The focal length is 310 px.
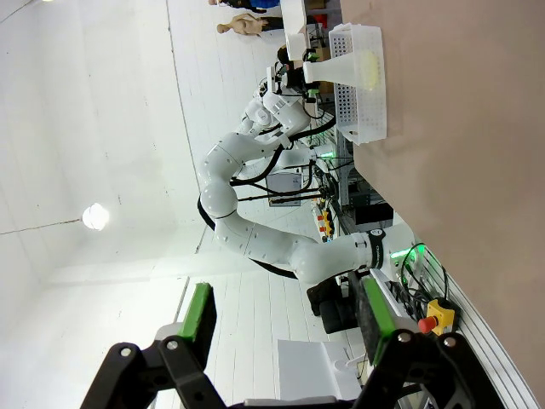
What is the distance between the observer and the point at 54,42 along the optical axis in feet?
10.13

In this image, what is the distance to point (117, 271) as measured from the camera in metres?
3.52

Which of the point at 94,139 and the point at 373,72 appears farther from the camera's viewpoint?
the point at 94,139

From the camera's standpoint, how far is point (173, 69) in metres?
3.65

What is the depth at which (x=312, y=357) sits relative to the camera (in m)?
1.28

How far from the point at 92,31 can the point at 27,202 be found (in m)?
2.46

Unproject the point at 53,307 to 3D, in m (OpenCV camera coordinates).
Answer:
(-2.607, 1.163, 2.832)

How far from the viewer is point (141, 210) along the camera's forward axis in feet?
14.27

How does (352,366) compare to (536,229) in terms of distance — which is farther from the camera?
(352,366)

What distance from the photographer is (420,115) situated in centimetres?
50.8

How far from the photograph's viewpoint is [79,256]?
3.84 m

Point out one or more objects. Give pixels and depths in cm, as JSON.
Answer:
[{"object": "basket", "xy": [362, 85], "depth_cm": 63.4}]

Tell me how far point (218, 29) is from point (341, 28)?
3590mm

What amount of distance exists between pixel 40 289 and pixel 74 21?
365.8 centimetres

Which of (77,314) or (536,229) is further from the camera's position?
(77,314)

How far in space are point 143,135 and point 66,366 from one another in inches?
120.85

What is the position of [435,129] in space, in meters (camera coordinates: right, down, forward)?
(0.275, -0.135, 0.466)

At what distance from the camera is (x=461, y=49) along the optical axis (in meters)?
0.34
